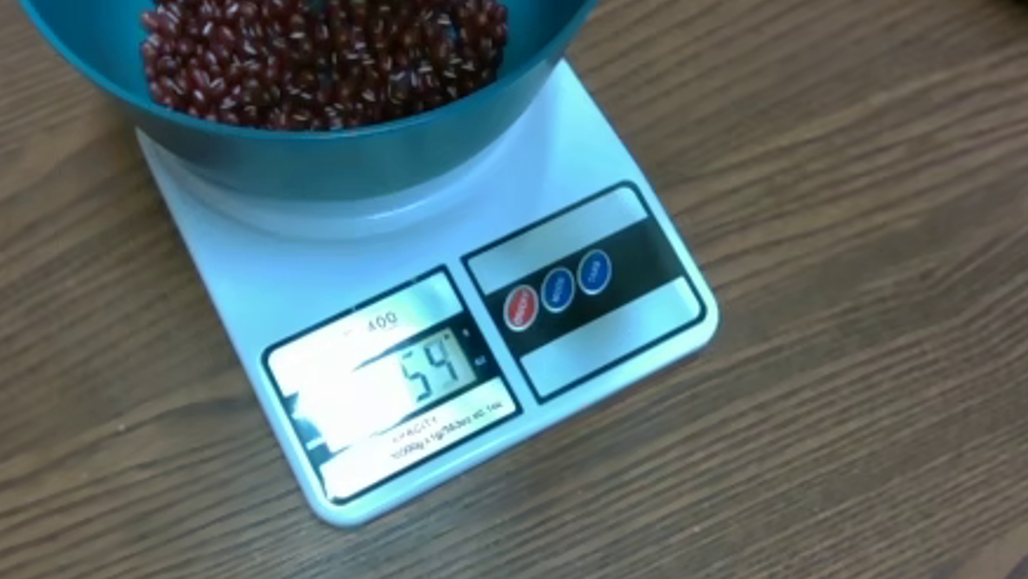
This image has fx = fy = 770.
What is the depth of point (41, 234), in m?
0.279
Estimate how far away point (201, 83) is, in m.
0.242
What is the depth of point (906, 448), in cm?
26.2
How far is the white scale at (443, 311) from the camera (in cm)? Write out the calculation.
Actual span ≈ 15.0 cm
Edge pixels: (232, 338), (621, 143)
Apparent span = √((621 − 232)² + (338 − 143)²) = 435 px
Distance from the camera = focal length × actual span ÷ apparent span = 770 × 15.0 ÷ 435 = 26.6 cm
